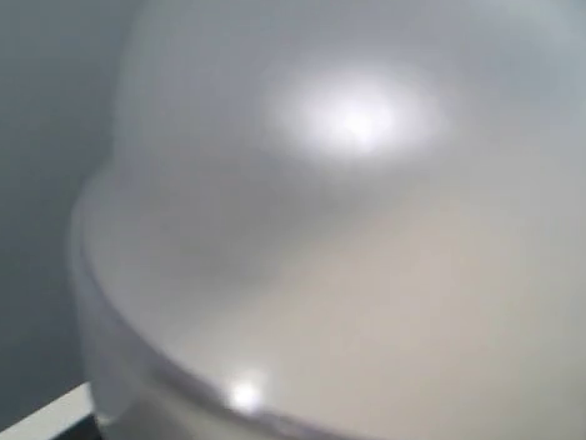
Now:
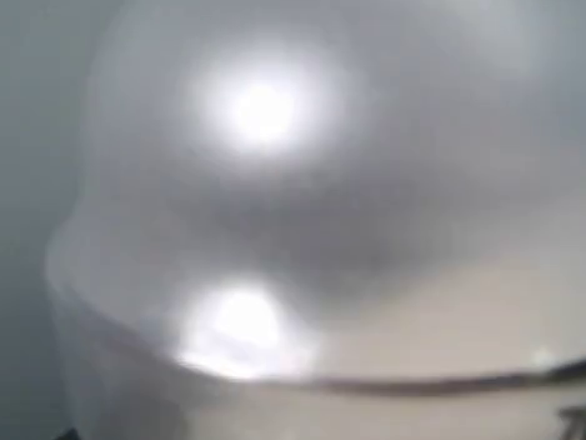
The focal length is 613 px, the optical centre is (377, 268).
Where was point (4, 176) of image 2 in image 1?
out of view
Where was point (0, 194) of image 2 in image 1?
out of view
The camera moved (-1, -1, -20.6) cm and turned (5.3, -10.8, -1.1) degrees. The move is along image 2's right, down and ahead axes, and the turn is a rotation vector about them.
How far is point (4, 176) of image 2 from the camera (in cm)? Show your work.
Same point in image 1: out of view, so can't triangulate
Depth by eye ≈ 68.7 cm
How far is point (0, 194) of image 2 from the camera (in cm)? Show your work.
Same point in image 1: out of view, so can't triangulate
Depth by eye ≈ 68.9 cm
